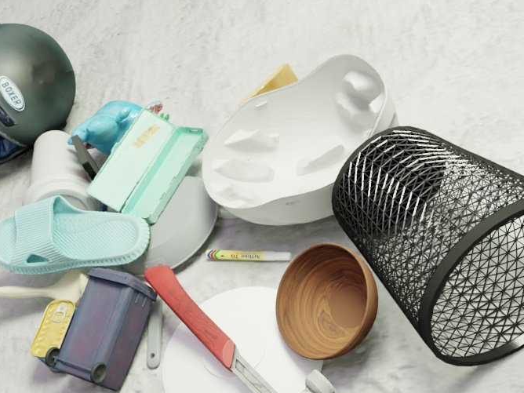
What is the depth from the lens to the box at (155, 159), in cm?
117.8
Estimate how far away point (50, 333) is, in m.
1.070
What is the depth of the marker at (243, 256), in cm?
107.2
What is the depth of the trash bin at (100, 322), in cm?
103.3
